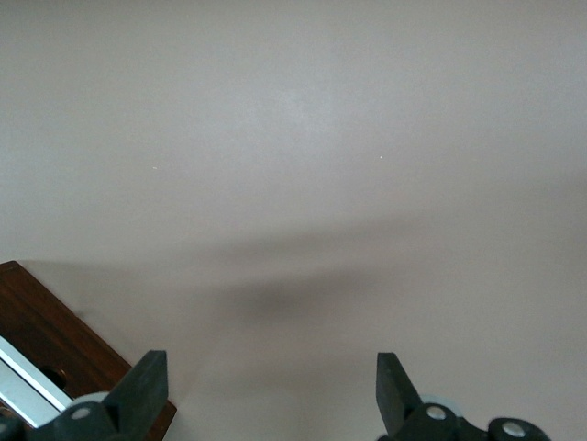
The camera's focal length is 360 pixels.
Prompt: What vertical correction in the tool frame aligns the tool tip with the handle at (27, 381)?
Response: Down by 0.175 m

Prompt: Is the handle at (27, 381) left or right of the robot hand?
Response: left

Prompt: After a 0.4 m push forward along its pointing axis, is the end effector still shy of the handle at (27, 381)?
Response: No

